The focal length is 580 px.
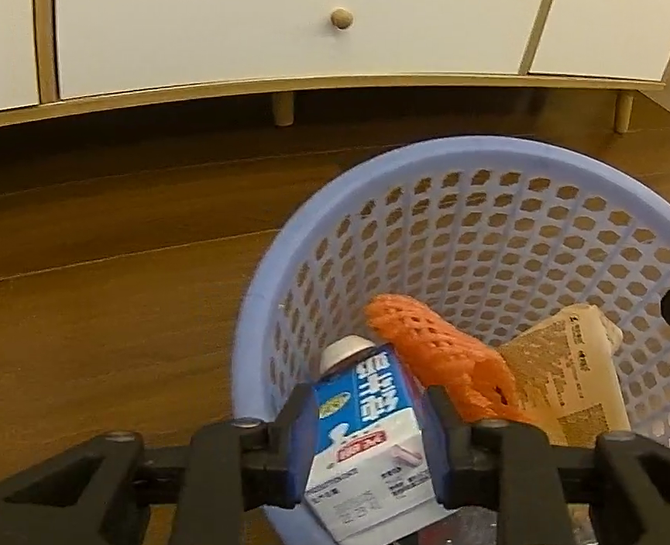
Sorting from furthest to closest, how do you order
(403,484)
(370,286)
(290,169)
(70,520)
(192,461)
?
1. (290,169)
2. (370,286)
3. (403,484)
4. (192,461)
5. (70,520)

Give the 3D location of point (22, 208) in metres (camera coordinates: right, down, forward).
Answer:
(-0.348, -0.069, 0.573)

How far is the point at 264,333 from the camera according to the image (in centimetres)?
22.0

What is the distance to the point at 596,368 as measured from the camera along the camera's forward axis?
0.263m

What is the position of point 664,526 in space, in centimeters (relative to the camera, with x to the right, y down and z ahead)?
(4.2, 3.3, 6.1)

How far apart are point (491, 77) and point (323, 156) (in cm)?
25.4

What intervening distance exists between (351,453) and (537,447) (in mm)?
108

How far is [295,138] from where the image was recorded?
30.05 inches

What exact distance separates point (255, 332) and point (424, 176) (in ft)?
0.378

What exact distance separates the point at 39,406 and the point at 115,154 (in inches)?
14.76

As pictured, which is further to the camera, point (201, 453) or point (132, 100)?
point (132, 100)

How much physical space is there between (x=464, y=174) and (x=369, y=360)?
0.103 meters

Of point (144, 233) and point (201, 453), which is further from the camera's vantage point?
point (144, 233)

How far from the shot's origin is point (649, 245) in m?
0.264

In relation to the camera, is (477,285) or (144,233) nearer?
(477,285)

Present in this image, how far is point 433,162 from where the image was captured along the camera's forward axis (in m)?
0.272

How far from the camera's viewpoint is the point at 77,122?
72.4 cm

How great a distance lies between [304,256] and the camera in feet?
0.807

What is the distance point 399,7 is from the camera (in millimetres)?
602

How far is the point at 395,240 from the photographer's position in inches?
11.63

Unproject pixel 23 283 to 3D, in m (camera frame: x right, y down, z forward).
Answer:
(-0.297, 0.012, 0.493)

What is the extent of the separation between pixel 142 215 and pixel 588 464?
571mm

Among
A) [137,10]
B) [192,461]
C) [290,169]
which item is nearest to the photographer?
[192,461]
